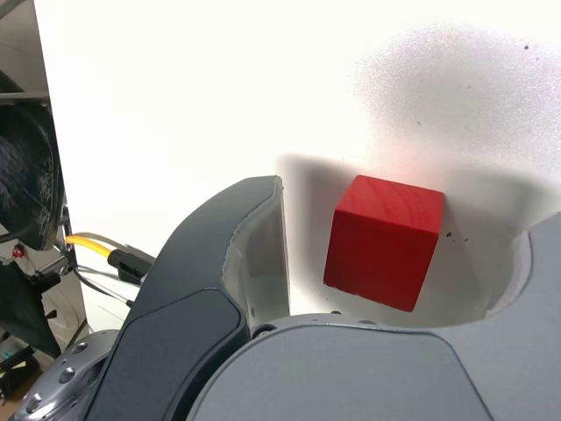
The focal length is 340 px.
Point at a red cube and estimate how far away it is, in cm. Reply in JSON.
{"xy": [384, 241], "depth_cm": 13.4}
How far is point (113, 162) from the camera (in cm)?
23.8
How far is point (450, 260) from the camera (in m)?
0.168
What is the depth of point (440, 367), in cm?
5.2
